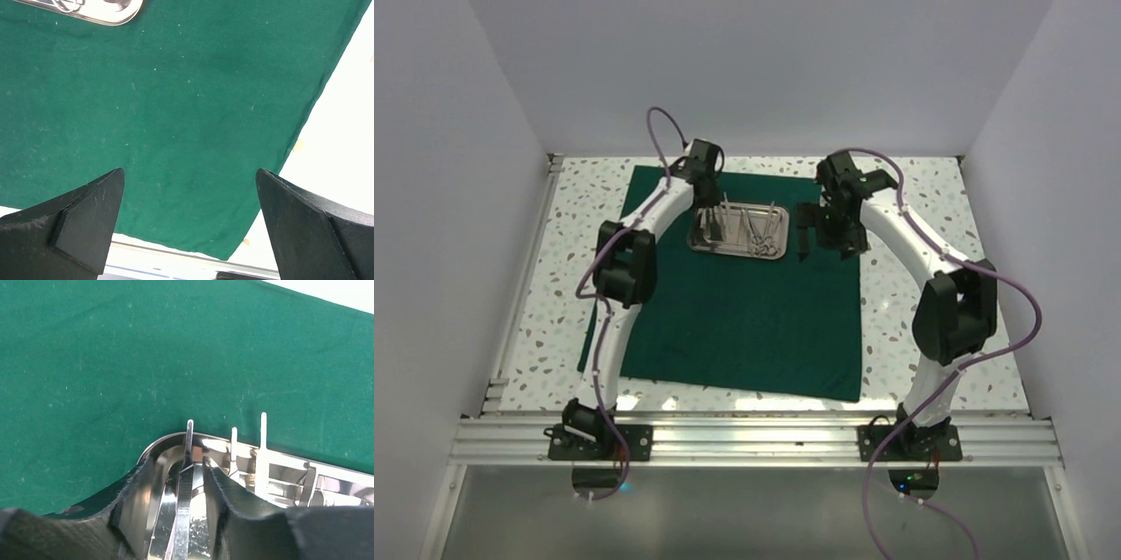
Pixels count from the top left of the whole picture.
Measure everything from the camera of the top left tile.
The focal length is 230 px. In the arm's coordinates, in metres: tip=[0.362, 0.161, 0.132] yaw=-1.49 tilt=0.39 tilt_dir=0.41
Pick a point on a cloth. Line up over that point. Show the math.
Cloth: at (176, 87)
Spot straight below the gripper: (204, 108)
Offset right in the image ≈ -0.030 m
Offset up in the image ≈ 0.022 m
Image right, in the arm's axes = (cos(yaw), sin(yaw)) = (cos(-1.49), sin(-1.49)) = (0.081, -0.997)
Image up, in the arm's axes = (-sin(yaw), cos(yaw)) = (0.997, 0.081)
Move = offset right · image right + offset up · image up = -0.030 · (0.081, -0.997) + 0.022 · (0.997, 0.081) = (0.020, 0.032) m
Goal = tip + move = (0.362, 0.161) + (0.020, 0.032) = (0.382, 0.193) m
Length of the move = √(0.020² + 0.032²) = 0.038 m
Already lined up (within 0.02 m)? 0.038 ≥ 0.02, so no
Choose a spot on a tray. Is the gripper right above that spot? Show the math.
Tray: at (110, 12)
Spot straight below the gripper: (204, 108)
Offset right in the image ≈ -0.087 m
Offset up in the image ≈ 0.091 m
Image right, in the arm's axes = (cos(yaw), sin(yaw)) = (cos(-1.49), sin(-1.49)) = (0.081, -0.997)
Image up, in the arm's axes = (-sin(yaw), cos(yaw)) = (0.997, 0.081)
Move = offset right · image right + offset up · image up = -0.087 · (0.081, -0.997) + 0.091 · (0.997, 0.081) = (0.084, 0.094) m
Goal = tip + move = (0.362, 0.161) + (0.084, 0.094) = (0.446, 0.255) m
Length of the move = √(0.084² + 0.094²) = 0.126 m
Lined up (within 0.02 m)? 0.126 ≥ 0.02, so no
